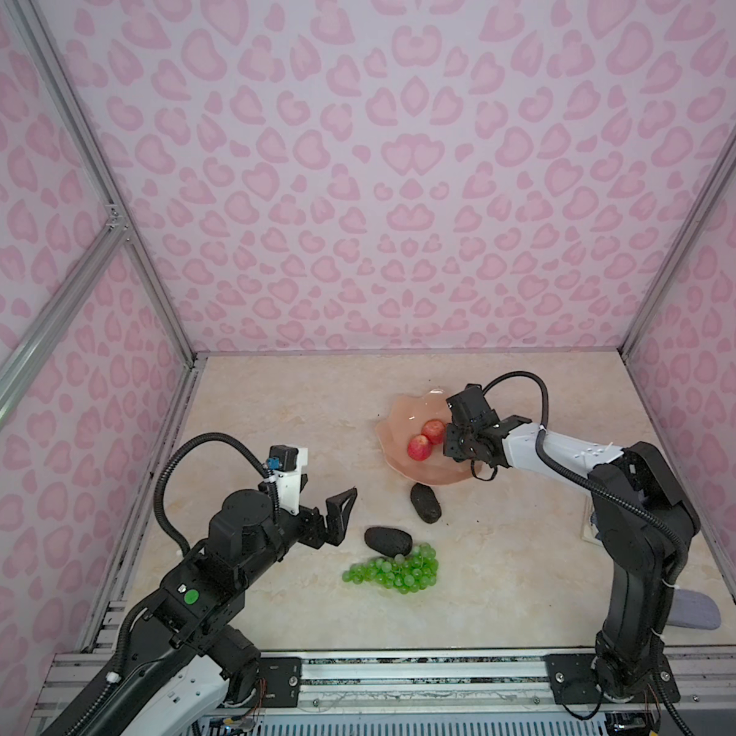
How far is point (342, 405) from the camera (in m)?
1.129
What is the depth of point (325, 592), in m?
0.847
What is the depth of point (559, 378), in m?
1.182
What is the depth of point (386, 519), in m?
0.933
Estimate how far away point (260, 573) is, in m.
0.574
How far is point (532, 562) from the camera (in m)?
0.876
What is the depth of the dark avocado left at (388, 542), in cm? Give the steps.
Edge pixels: (364, 536), (412, 547)
Real size ≈ 9.4 cm
Size in the image = sqrt((412 - 364)^2 + (547 - 536)^2) = 49 px
Focal length ≈ 460 px
Depth = focal length * real size / size in the image = 460 * 9.4 / 49 = 88.2 cm
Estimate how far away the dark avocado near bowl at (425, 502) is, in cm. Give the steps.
Edge pixels: (416, 481), (434, 524)
Real size ≈ 8.9 cm
Size in the image = sqrt((434 - 416)^2 + (524 - 481)^2) = 47 px
Depth = focal length * real size / size in the image = 460 * 8.9 / 47 = 87.1 cm
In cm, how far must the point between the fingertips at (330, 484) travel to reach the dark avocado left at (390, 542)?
21.2
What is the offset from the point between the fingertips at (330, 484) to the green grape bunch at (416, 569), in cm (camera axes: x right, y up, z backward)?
14.2, -16.8, -8.7
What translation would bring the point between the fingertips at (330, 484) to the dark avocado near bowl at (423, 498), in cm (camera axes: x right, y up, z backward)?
16.3, -6.7, -18.9
